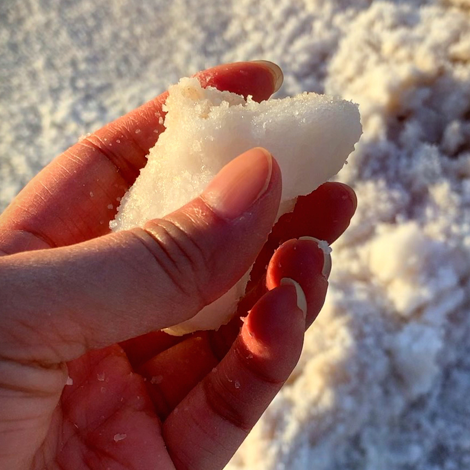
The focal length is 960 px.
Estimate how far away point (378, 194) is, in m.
0.251
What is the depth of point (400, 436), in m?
0.227
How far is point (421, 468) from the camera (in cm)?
22.5
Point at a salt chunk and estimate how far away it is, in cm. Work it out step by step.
Location: (227, 137)
Edge pixels: (113, 230), (340, 99)
Span in the image = √((340 − 113)² + (230 − 99)²) = 262 px
Actual span ≈ 5.2 cm
Depth = focal length × actual span / span in the image = 960 × 5.2 / 262 = 19.1 cm
